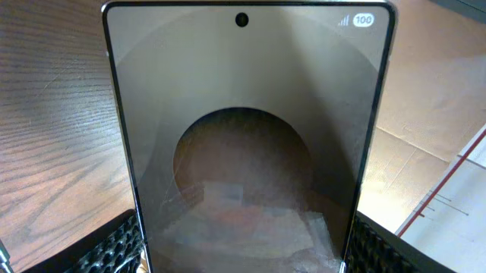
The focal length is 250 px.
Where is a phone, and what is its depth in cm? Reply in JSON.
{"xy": [248, 78], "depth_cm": 6.6}
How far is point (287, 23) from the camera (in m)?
0.060
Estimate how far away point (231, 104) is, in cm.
7.0
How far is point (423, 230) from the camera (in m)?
3.094
